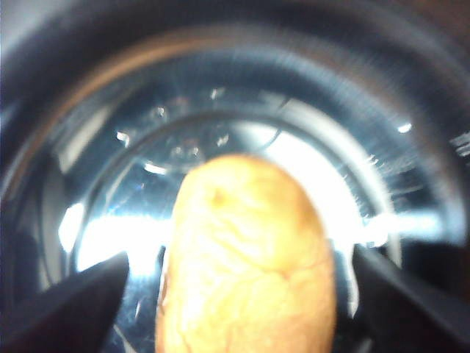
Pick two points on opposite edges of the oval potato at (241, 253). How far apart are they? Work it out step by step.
Physical size ≈ 4.8 cm
Endpoints: (167, 253), (330, 253)
Apparent size = 330 - 167 = 163 px
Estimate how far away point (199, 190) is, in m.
0.10
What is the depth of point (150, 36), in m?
0.12
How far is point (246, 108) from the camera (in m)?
0.14
